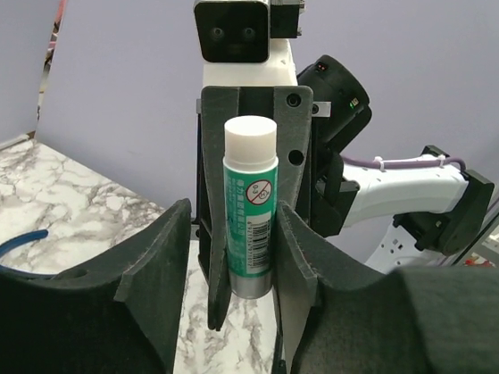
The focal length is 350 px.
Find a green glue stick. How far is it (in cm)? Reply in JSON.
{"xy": [251, 160], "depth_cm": 11.6}
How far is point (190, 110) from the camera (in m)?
0.809
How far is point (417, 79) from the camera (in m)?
0.700
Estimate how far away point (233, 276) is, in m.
0.140
